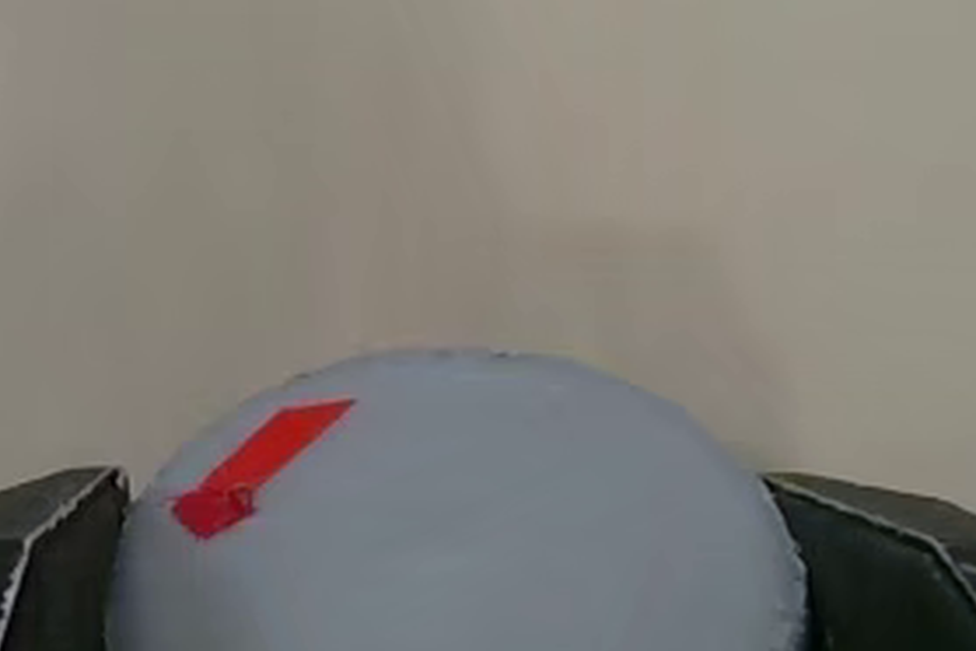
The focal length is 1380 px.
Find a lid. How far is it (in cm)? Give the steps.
Pixel: (453, 635)
Endpoints: (110, 645), (802, 645)
Size in pixels = 802 - 110 = 692 px
True size ≈ 4.3 cm
Depth = focal length * true size / size in pixels = 1380 * 4.3 / 692 = 8.6 cm
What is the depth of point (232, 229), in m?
0.134
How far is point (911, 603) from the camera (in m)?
0.077
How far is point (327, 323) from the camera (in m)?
0.127
